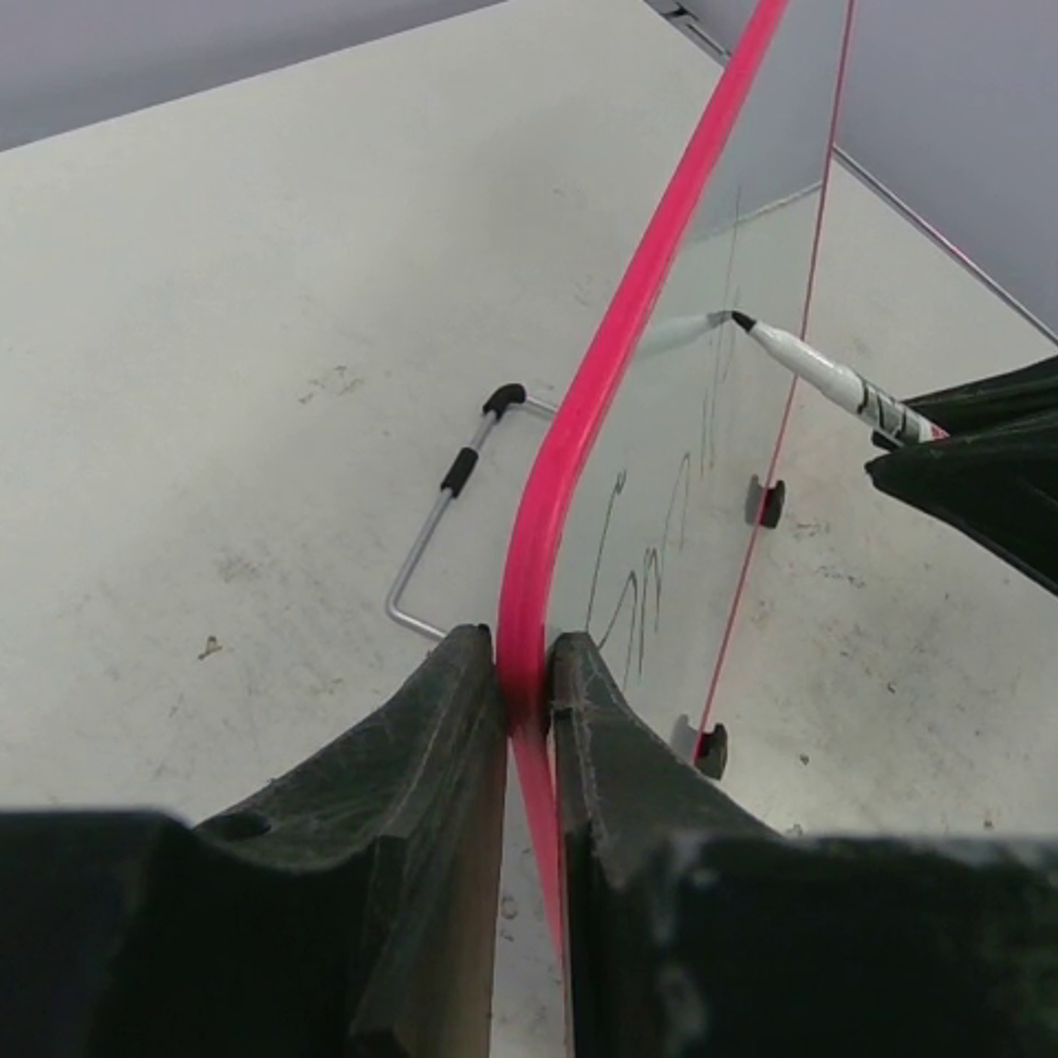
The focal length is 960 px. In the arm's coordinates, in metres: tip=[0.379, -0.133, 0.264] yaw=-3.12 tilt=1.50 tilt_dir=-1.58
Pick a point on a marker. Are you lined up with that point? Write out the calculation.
Marker: at (895, 424)
Where the gripper would land if lowered straight down: (298, 956)
Error right in the picture ≈ 0.118 m
Error up in the picture ≈ 0.109 m
Picture right, in the arm's axes = (cos(yaw), sin(yaw)) = (cos(-3.12), sin(-3.12)) = (-1.000, -0.022)
Picture up, in the arm's axes = (-sin(yaw), cos(yaw)) = (0.022, -1.000)
Move = error right × picture right + error up × picture up = 0.118 × (-1.000, -0.022) + 0.109 × (0.022, -1.000) = (-0.116, -0.112) m
Goal = tip + move = (0.379, -0.133) + (-0.116, -0.112) = (0.263, -0.245) m
Length of the move = √((-0.116)² + (-0.112)²) = 0.161 m
Lined up (within 0.02 m)? 0.161 ≥ 0.02, so no
